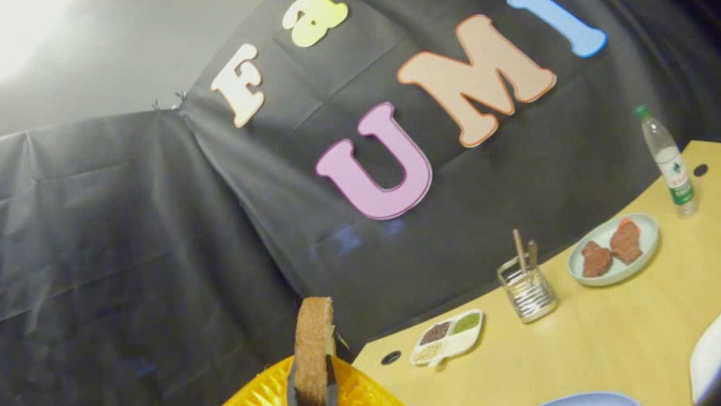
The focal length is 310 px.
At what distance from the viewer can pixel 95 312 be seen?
49.2 cm

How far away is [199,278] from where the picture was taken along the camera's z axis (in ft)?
2.546

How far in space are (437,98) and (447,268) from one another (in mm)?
559

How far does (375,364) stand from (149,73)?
1.725 m

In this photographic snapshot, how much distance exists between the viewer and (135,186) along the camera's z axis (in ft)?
2.661

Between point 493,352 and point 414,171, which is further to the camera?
point 414,171

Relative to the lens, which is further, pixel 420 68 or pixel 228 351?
pixel 420 68

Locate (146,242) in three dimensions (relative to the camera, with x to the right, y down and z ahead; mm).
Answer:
(-610, 114, 725)

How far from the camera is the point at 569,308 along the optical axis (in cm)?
41.9

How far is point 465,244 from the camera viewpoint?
0.841m

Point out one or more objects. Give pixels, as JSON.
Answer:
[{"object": "wooden table", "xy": [600, 339]}, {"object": "plastic bottle", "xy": [668, 160]}]

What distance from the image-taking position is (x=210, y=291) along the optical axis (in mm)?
774

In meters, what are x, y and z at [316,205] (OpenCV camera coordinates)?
(-0.142, 0.009, 1.002)

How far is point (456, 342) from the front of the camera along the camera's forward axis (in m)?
0.545

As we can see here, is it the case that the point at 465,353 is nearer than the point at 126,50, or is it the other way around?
the point at 465,353

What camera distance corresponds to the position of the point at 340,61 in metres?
0.912

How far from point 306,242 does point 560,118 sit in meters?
0.912

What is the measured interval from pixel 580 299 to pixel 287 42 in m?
1.205
